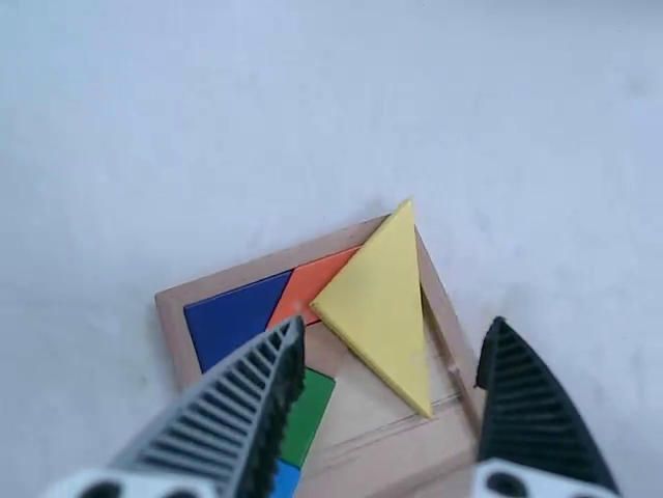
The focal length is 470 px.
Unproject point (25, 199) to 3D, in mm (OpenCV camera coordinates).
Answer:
(-141, -23, 216)

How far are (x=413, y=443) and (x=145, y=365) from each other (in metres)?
0.116

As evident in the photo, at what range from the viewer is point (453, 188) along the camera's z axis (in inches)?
9.38

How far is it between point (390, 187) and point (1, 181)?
184mm

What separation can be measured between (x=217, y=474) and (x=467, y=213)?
0.187 meters

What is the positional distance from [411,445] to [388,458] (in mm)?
11

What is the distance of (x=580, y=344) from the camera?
0.708 feet

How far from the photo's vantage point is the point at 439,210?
0.766 feet

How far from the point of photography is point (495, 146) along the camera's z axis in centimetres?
24.9

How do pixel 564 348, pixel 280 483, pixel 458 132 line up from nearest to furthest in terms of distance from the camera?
pixel 280 483, pixel 564 348, pixel 458 132

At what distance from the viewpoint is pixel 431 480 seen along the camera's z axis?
189 millimetres

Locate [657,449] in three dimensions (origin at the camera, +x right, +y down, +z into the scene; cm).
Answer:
(14.2, 8.7, 20.3)

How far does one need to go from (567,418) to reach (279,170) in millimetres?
174

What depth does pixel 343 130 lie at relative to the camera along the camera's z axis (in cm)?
24.4

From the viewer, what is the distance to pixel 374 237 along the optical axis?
0.211 m

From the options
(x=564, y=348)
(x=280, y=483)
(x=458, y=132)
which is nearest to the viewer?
(x=280, y=483)

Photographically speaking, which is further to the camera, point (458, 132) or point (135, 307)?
point (458, 132)

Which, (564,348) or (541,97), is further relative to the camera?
(541,97)

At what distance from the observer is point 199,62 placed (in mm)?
250

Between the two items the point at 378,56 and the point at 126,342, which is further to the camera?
the point at 378,56

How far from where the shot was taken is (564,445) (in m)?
0.085

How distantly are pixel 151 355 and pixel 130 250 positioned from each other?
0.049 meters

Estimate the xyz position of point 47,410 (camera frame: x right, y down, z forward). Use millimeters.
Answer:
(-113, 64, 187)
